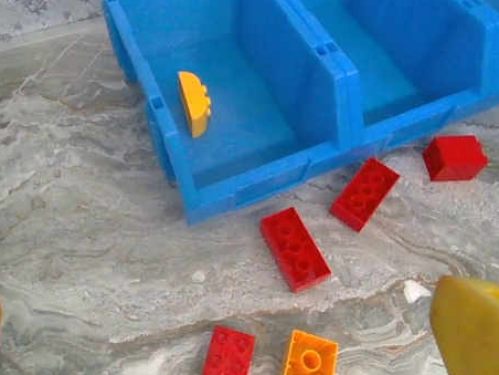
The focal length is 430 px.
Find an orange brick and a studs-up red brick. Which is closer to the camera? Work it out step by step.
Orange brick: at (309, 366), depth ≈ 30.0 cm
Studs-up red brick: at (300, 260), depth ≈ 35.4 cm
Depths: 30.0 < 35.4
Answer: orange brick
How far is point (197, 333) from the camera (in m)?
0.341
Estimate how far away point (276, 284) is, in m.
0.362
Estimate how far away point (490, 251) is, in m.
0.374
